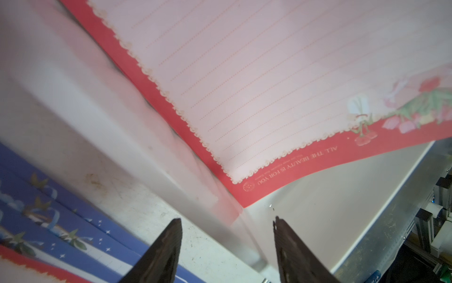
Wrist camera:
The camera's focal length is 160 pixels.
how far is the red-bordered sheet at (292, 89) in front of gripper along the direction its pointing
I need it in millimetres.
The axial distance from the jaws to the red-bordered sheet at (292, 89) is 56 millimetres.
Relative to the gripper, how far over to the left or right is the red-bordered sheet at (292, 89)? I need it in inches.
For the fingers to line up with the red-bordered sheet at (292, 89), the hand should shift 1.9 inches right.
